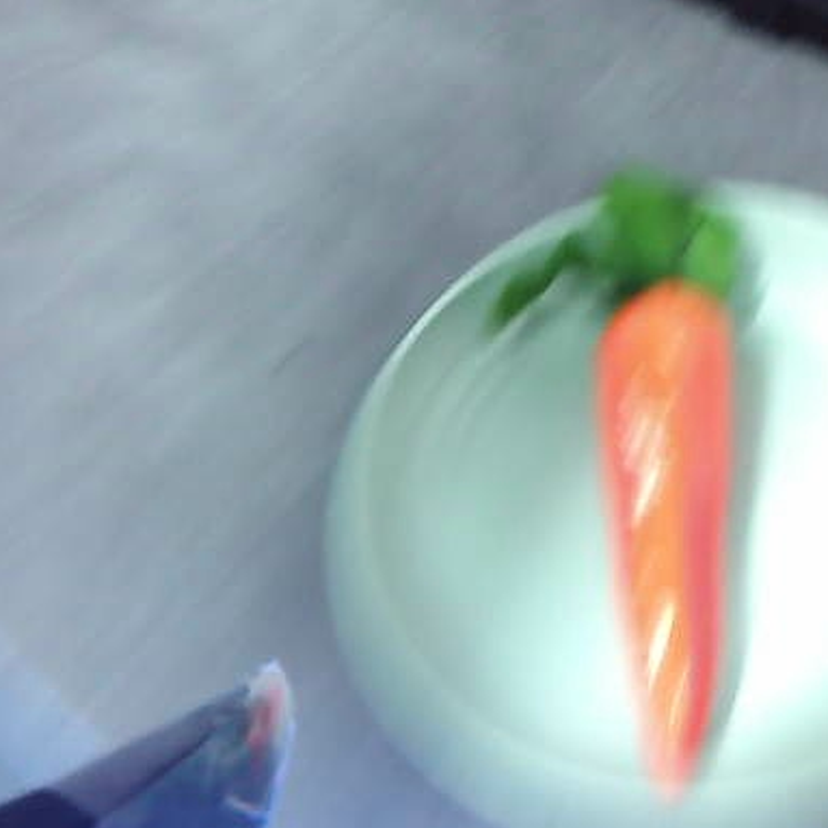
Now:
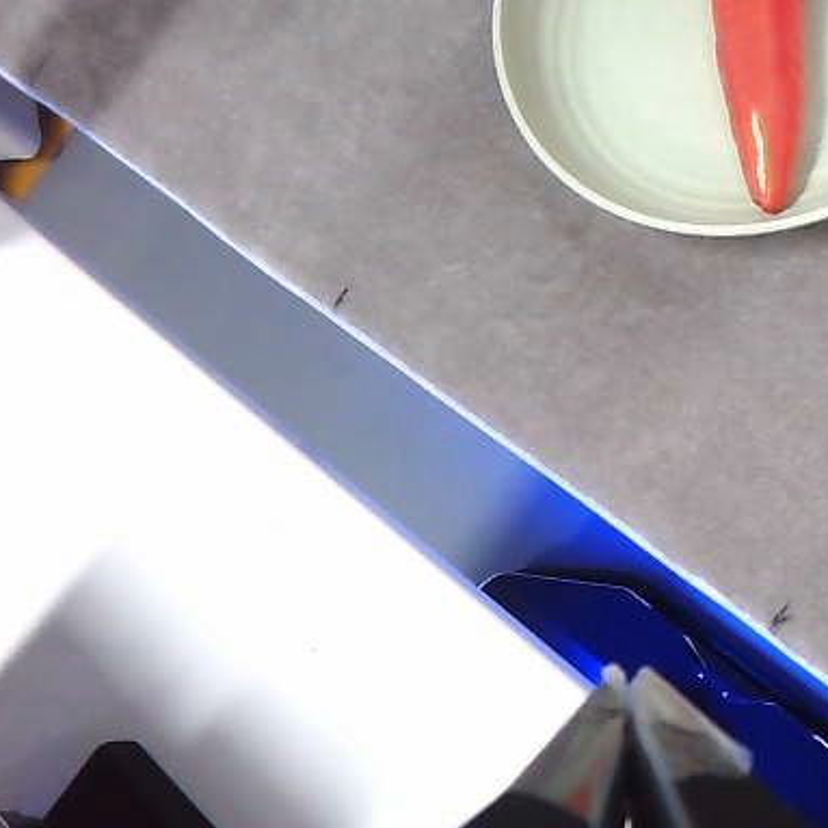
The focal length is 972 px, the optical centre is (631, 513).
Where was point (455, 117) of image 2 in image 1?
[293, 576]
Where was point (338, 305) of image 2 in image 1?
hidden
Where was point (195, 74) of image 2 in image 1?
out of view
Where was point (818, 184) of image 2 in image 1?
[738, 746]
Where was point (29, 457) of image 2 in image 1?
out of view
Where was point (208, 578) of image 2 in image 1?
out of view
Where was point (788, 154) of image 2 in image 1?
[702, 721]
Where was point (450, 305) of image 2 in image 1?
out of view
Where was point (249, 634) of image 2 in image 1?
out of view
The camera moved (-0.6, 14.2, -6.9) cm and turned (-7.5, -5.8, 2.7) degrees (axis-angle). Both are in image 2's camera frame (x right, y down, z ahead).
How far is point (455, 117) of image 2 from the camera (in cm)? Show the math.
Match in image 1: (293, 576)
Lens distortion: small
Corrected for the turn = (293, 576) rotated by (7.5, 5.8, -2.7) degrees = (400, 462)
Shift in y = 462 - 117 = 345 px
Pixels from centre = 462 - 513 = -51 px
Depth = (focal length * move down - pixels from centre * move ahead) / shift = (972 * 14.2 - (-51) * (-6.9)) / 345 = (13802.4 - 351.9) / 345 = 13450.5 / 345 = 39.0 cm
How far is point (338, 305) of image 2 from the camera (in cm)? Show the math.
Match in image 1: hidden, so can't triangulate
Depth: about 39.0 cm
